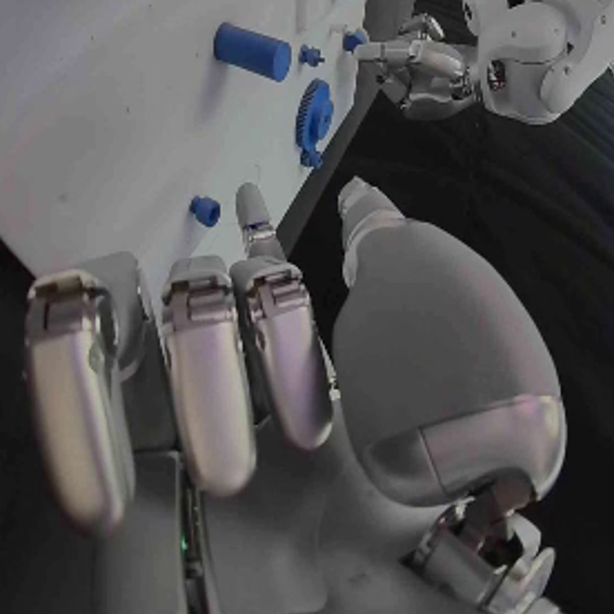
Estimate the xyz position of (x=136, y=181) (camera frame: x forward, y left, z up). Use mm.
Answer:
(117, 77, 41)

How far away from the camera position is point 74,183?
0.089 metres

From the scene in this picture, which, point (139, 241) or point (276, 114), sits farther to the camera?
point (276, 114)

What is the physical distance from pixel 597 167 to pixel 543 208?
686mm

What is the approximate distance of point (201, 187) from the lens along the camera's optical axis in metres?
0.164

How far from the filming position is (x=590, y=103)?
1263 mm

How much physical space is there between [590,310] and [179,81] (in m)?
1.143

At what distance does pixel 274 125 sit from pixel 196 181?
95mm

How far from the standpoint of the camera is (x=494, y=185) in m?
0.862

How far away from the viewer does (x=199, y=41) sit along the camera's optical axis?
0.113 metres

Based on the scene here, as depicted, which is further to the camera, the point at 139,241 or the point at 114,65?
the point at 139,241

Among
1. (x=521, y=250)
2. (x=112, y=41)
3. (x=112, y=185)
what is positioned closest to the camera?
(x=112, y=41)

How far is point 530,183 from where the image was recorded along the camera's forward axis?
886 mm

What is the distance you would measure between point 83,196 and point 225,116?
0.094 metres

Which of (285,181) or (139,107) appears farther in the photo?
(285,181)

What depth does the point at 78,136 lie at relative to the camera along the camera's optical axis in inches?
3.25

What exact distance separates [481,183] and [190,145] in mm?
1004

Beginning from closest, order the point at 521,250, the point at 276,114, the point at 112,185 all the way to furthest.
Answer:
1. the point at 112,185
2. the point at 276,114
3. the point at 521,250

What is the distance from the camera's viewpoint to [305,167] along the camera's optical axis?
333 millimetres

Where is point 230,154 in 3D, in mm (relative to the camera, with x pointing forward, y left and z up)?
(179, 51, 76)

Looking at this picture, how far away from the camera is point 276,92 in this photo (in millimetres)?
202

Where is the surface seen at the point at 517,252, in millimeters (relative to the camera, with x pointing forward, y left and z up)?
(769, -642, 110)

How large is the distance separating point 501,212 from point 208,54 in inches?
38.97
